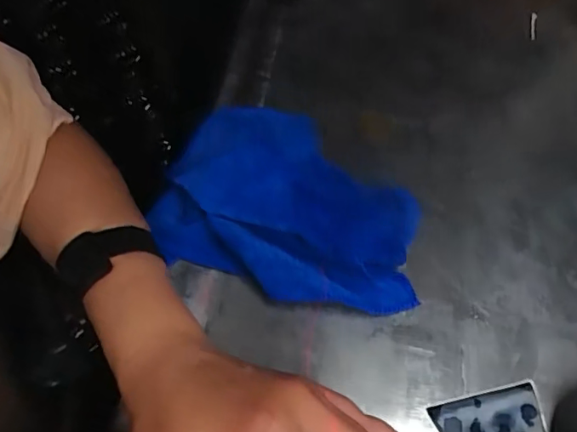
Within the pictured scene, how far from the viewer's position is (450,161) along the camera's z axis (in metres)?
0.475

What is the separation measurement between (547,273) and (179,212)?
306mm

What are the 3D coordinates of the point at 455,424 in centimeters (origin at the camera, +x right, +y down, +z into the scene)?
(11.6, 14.5, 36.0)

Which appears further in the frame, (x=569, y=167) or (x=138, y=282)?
(x=569, y=167)

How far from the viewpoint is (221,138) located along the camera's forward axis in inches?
17.56

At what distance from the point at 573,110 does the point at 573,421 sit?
326 mm

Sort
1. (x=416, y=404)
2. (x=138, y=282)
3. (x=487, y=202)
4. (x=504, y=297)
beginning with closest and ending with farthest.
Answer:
1. (x=138, y=282)
2. (x=416, y=404)
3. (x=504, y=297)
4. (x=487, y=202)

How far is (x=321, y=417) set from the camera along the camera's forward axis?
0.745 feet

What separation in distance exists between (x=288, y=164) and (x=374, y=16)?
28.5cm

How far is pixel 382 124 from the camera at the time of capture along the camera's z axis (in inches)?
19.70

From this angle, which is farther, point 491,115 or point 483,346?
point 491,115

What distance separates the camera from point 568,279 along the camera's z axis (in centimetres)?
42.5

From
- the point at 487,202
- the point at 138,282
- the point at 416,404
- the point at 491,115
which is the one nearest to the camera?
the point at 138,282

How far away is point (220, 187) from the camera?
403 mm

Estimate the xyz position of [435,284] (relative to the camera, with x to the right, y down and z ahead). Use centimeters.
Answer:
(11.8, 5.5, 41.6)

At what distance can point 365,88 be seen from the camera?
20.51 inches

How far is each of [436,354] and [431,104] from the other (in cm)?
24.6

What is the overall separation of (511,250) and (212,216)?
0.823 feet

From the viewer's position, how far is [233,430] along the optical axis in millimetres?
215

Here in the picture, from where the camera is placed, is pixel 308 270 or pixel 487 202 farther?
pixel 487 202

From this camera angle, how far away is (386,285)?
401mm

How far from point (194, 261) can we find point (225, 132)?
118 millimetres

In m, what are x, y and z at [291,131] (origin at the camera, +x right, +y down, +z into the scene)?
(0.003, -0.072, 0.443)
